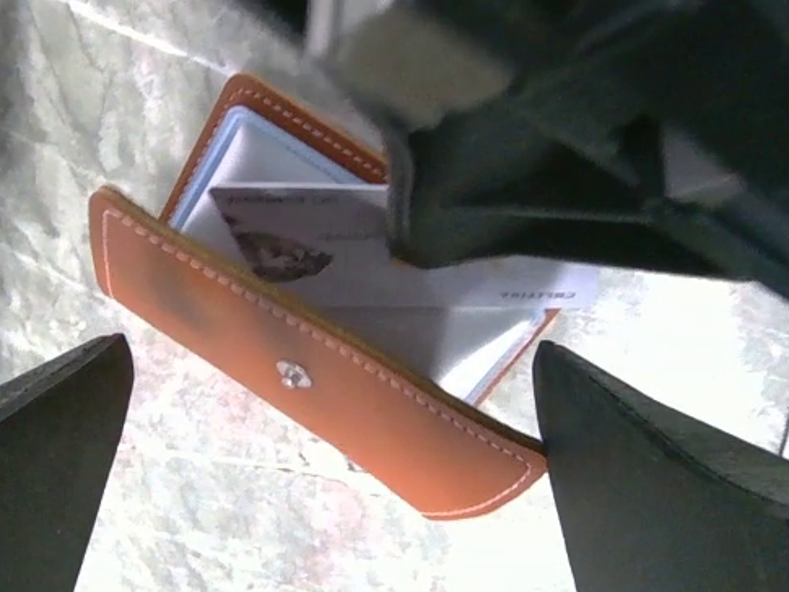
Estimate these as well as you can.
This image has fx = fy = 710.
1. Along the approach direction, how far is the thin pale credit card located at (353, 277) past the fingertips?
A. 33 millimeters
B. 17 millimeters
C. 9 millimeters
D. 65 millimeters
A
2. What left-right shift would put the TCP in line with the thin pale credit card located at (353, 277)?
right: 4 millimeters
